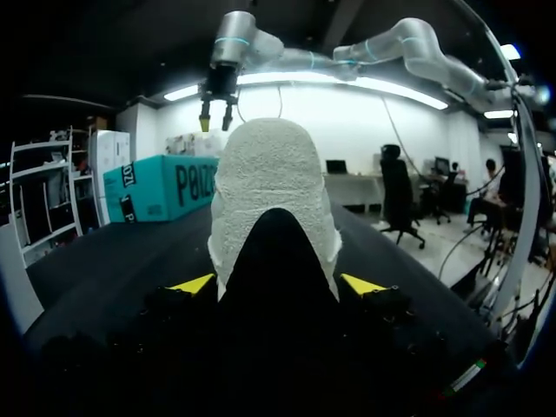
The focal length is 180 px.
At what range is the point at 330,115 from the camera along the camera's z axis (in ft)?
9.37

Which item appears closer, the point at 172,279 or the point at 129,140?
the point at 172,279

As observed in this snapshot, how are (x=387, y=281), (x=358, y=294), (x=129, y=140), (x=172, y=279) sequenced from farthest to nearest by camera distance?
(x=129, y=140), (x=172, y=279), (x=387, y=281), (x=358, y=294)

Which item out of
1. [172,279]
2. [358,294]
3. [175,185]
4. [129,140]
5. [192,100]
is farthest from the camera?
[192,100]

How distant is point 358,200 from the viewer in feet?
10.67

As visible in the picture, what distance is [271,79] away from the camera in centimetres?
249.8

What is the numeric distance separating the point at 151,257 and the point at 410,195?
2047mm

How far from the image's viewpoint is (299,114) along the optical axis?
288.0 centimetres

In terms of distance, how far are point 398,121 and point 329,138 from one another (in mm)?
1638

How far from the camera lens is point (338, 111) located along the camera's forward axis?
2.83 m

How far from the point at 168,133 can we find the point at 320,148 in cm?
302.1

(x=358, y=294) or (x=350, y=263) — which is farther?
(x=350, y=263)

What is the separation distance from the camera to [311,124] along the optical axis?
2.91 meters

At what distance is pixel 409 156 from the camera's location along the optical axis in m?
2.93

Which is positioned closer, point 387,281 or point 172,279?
point 387,281

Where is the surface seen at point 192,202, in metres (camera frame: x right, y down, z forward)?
(-0.241, -0.029, 0.474)

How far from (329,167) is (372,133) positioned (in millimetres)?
1187

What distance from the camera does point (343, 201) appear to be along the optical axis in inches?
128.78

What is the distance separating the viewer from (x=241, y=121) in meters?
2.94

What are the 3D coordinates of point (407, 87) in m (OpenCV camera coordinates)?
(2.412, -2.369, 2.187)

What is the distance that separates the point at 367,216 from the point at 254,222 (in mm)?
3283

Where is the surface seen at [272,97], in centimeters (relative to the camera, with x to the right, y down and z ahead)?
(-11.4, -208.1, 283.9)

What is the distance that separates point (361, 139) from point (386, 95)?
50.62 inches
